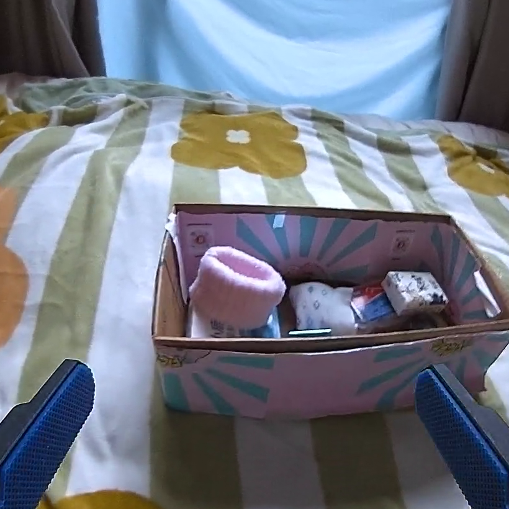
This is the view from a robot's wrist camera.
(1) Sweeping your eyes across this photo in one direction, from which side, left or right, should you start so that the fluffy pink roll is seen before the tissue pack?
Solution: Left.
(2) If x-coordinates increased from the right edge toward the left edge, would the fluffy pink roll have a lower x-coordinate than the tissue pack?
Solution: No.
